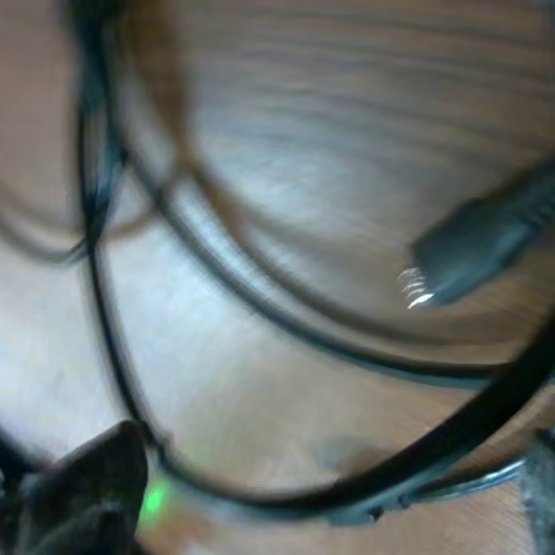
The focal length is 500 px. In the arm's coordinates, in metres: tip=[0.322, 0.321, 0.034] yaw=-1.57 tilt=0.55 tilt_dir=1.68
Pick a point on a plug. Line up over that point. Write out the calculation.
Plug: at (481, 239)
Spot straight below the gripper: (430, 339)
Error right in the picture ≈ 0.010 m
Error up in the picture ≈ 0.031 m
Picture right, in the arm's axes = (cos(yaw), sin(yaw)) = (cos(-1.57), sin(-1.57)) = (0.001, -1.000)
Picture up, in the arm's axes = (-sin(yaw), cos(yaw)) = (1.000, 0.001)
Move = error right × picture right + error up × picture up = 0.010 × (0.001, -1.000) + 0.031 × (1.000, 0.001) = (0.031, -0.010) m
New position = tip + move = (0.322, 0.321) + (0.031, -0.010) = (0.353, 0.311) m
Length of the move = √(0.031² + (-0.010)²) = 0.033 m
Lined up to begin with (within 0.02 m)? 0.033 ≥ 0.02, so no
